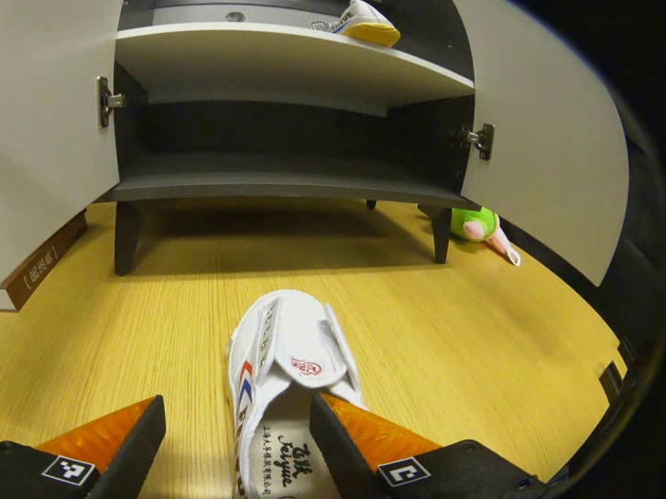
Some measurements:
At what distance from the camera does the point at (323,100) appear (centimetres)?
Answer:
roughly 48.3 cm
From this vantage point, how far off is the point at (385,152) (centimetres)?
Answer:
roughly 58.0 cm
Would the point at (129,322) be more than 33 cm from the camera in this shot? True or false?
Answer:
false
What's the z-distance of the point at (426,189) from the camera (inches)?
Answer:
roughly 15.0 in
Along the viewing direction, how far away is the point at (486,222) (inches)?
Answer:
roughly 20.1 in
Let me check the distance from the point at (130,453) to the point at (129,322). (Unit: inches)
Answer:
roughly 7.9 in
